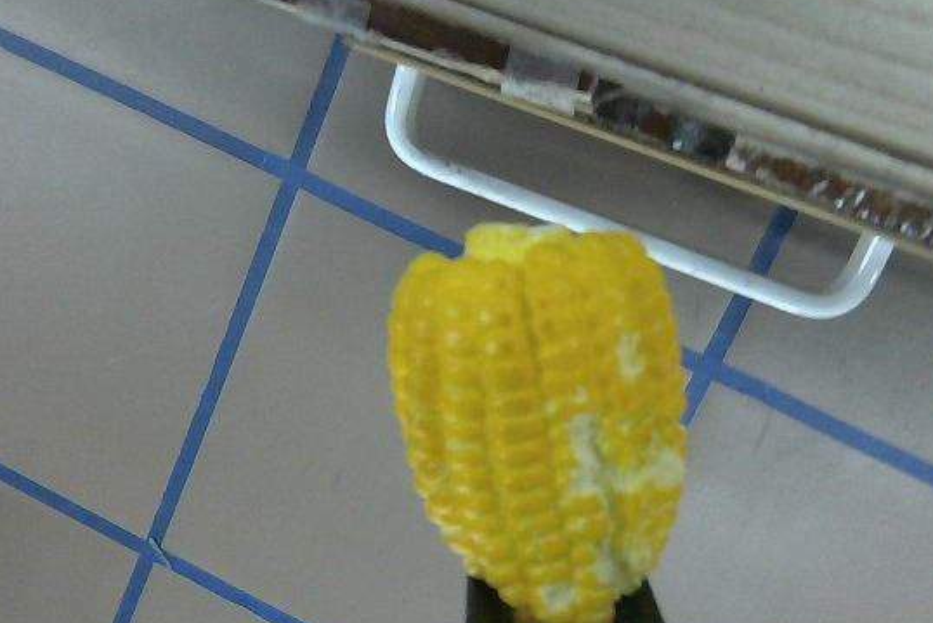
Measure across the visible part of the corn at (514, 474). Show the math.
Real size ≈ 4.6 cm
Opposite edges: (414, 478), (684, 468)
Size in the image = √((684 − 414)² + (478 − 468)²) = 270 px
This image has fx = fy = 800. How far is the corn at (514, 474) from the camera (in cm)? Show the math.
Distance from the camera = focal length × real size ÷ size in the image = 800 × 4.6 ÷ 270 = 13.6 cm
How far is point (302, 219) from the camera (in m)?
0.433
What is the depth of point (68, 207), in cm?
45.3
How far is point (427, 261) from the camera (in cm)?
13.7
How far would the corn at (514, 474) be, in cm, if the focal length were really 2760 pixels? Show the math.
Distance from the camera = focal length × real size ÷ size in the image = 2760 × 4.6 ÷ 270 = 47.0 cm
